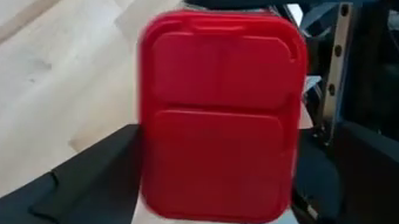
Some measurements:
Work out how far the gripper fingertips are from the red lid at <221, 110>. (in meters) Answer in a sentence. -> It measures 0.011 m.
